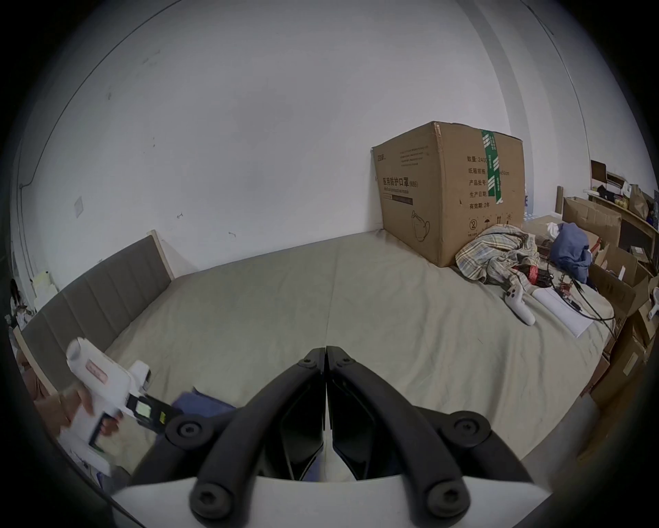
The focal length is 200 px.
Q: Camera distance of the spot at [377, 356]?
A: 0.364 m.
Q: Next: depth of the spot at [388, 227] minus depth of the spot at [305, 320].
A: 0.572 m.
Q: Which is nearer in depth, the spot at [460, 245] or the spot at [332, 257]?
A: The spot at [460, 245].
Q: Say whether the spot at [420, 310] sits closer to the lens than the spot at [238, 124] does. True or false?
A: True.
Q: Give the 3D distance separating the spot at [332, 257] and the spot at [460, 245].
A: 0.531 m.
